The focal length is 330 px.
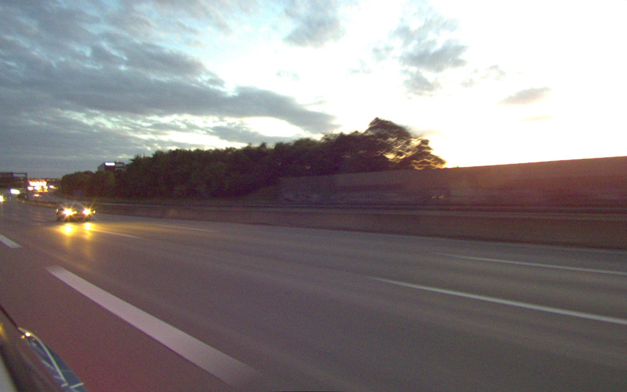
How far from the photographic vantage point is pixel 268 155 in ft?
230

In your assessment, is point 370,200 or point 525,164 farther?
point 370,200

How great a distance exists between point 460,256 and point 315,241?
532cm

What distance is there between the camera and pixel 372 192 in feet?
133

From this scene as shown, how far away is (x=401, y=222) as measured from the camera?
14240 millimetres

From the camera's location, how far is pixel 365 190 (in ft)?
135

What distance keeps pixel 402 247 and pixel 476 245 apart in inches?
106

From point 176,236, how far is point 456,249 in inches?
465

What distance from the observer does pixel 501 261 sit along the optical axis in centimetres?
786

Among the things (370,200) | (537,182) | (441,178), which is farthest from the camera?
(370,200)

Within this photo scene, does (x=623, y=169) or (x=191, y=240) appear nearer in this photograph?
(x=191, y=240)

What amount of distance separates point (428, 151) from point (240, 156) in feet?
124

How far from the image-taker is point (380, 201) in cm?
3973

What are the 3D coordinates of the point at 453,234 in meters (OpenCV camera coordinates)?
(5.62, 1.48, 12.65)

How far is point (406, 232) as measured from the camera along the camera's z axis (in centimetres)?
1391

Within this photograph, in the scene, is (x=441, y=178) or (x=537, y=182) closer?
(x=537, y=182)

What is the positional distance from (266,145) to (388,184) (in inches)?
1520

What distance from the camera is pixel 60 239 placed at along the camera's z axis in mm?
13794

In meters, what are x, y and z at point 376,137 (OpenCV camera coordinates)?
(10.78, -8.89, 52.02)

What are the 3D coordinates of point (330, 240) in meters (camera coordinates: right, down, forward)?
(0.85, 1.75, 12.77)

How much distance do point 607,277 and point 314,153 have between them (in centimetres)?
5376

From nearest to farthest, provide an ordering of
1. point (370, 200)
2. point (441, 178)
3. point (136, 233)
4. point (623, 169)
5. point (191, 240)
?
point (191, 240) < point (136, 233) < point (623, 169) < point (441, 178) < point (370, 200)

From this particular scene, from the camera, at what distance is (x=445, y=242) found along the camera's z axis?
1172 cm
